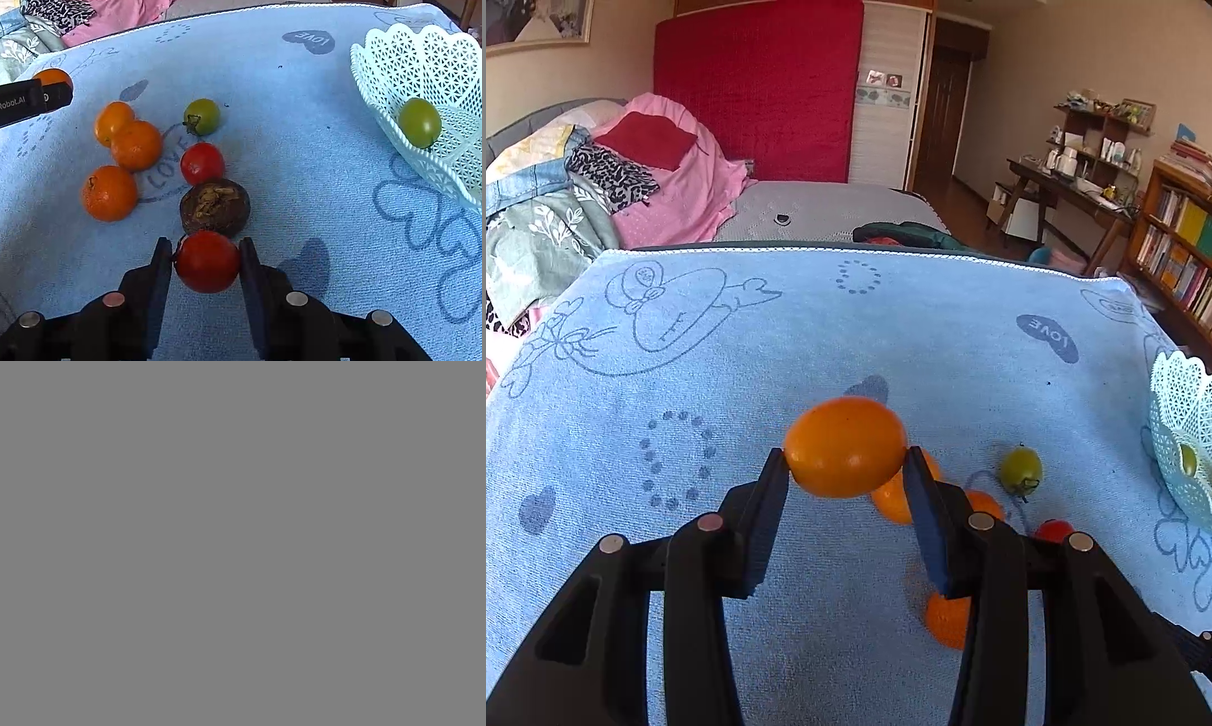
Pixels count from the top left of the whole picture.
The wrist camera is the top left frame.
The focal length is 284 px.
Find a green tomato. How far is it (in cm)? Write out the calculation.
Location: (202, 116)
Edge pixels: (185, 108), (219, 125)
Apparent size = √((219 − 185)² + (125 − 108)²) = 38 px
Actual size ≈ 2.8 cm
Distance from the camera = focal length × actual size / apparent size = 284 × 2.8 / 38 = 20.9 cm
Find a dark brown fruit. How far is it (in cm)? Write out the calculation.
Location: (214, 207)
Edge pixels: (179, 204), (250, 210)
Apparent size = √((250 − 179)² + (210 − 204)²) = 71 px
Actual size ≈ 4.1 cm
Distance from the camera = focal length × actual size / apparent size = 284 × 4.1 / 71 = 16.4 cm
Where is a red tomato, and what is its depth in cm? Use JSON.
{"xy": [207, 261], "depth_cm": 10.7}
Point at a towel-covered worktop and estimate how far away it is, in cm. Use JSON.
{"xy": [321, 159], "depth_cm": 18.2}
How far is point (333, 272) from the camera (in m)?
0.134
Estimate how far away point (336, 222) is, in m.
0.151
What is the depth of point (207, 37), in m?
0.352
